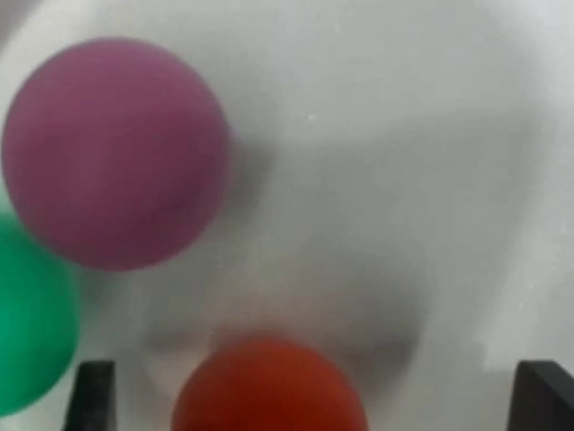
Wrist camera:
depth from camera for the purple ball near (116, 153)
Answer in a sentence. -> The depth at the purple ball near (116, 153) is 13.7 cm.
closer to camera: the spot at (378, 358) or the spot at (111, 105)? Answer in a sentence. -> Comparing the spot at (378, 358) and the spot at (111, 105), the smaller distance from the camera belongs to the spot at (111, 105).
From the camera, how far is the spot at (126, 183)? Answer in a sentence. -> The spot at (126, 183) is at a depth of 13.8 cm.
